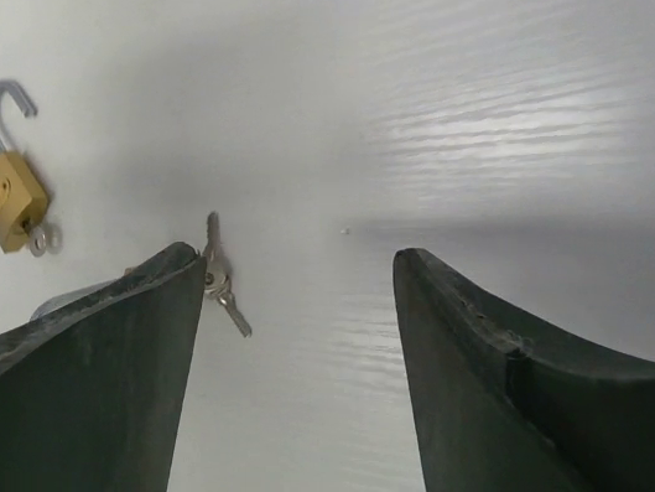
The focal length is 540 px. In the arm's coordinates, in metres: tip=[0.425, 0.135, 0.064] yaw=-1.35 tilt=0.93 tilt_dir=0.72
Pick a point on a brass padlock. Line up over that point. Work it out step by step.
Brass padlock: at (13, 193)
Spot straight below the gripper: (380, 230)
Error right in the picture ≈ -0.219 m
Error up in the picture ≈ 0.002 m
Picture right, in the arm's axes = (cos(yaw), sin(yaw)) = (cos(-1.35), sin(-1.35)) = (0.219, -0.976)
Picture up, in the arm's axes = (-sin(yaw), cos(yaw)) = (0.976, 0.219)
Move = error right × picture right + error up × picture up = -0.219 × (0.219, -0.976) + 0.002 × (0.976, 0.219) = (-0.046, 0.214) m
Goal = tip + move = (0.425, 0.135) + (-0.046, 0.214) = (0.379, 0.349) m
Distance to move = √((-0.046)² + 0.214²) = 0.219 m
Lined up before the move (within 0.02 m)? 0.219 ≥ 0.02, so no
